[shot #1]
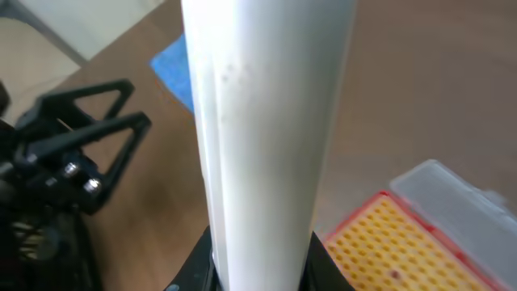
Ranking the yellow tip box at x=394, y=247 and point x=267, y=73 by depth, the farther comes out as the yellow tip box at x=394, y=247.
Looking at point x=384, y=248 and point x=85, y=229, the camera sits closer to point x=384, y=248.
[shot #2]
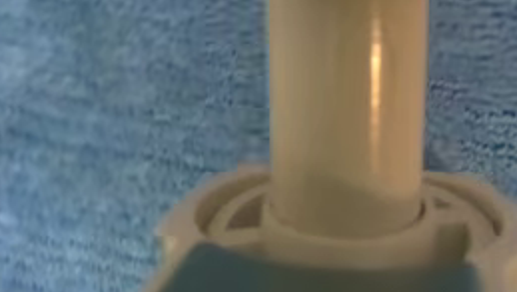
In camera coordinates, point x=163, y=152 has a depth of 0.19 m.
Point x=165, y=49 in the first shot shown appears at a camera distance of 0.59 m.
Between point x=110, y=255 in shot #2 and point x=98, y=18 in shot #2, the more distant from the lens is point x=110, y=255 in shot #2.
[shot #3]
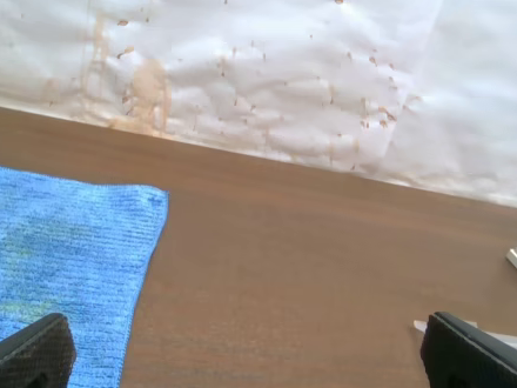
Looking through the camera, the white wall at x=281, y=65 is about 0.57 m away.
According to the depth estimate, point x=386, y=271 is 0.44 m from the camera.
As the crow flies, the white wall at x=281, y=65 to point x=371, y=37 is 0.14 m.
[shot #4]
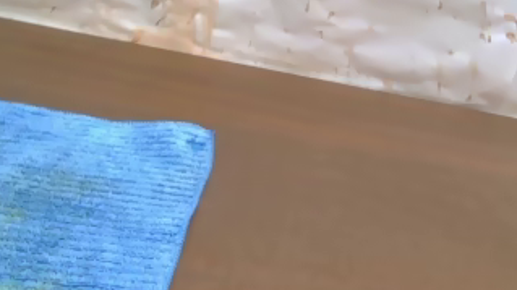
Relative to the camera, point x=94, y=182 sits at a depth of 0.39 m.
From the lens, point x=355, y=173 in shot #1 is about 0.32 m away.
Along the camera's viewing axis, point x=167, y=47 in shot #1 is 0.60 m out.
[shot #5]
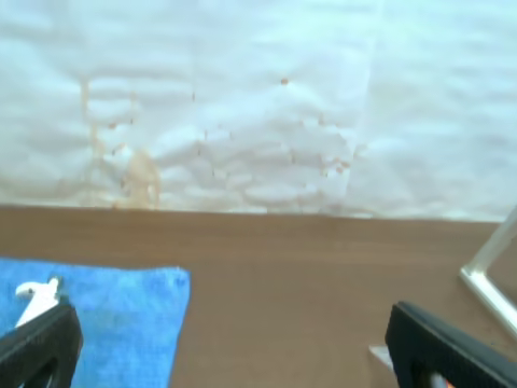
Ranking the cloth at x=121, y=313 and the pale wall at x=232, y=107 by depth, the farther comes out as the pale wall.
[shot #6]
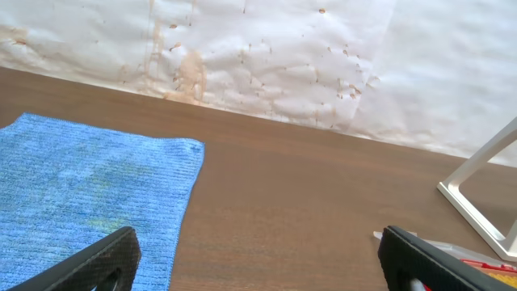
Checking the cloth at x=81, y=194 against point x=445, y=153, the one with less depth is the cloth at x=81, y=194.
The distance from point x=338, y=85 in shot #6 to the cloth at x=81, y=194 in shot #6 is 0.53 m.
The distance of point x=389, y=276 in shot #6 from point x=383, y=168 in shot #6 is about 0.50 m.
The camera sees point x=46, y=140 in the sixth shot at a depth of 0.38 m.
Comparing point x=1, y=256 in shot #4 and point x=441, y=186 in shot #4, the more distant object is point x=441, y=186 in shot #4.
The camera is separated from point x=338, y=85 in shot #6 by 0.60 m.
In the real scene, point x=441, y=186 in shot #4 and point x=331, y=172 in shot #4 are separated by 0.10 m, point to point.
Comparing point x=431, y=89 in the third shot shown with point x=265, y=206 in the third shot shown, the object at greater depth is point x=431, y=89 in the third shot shown.
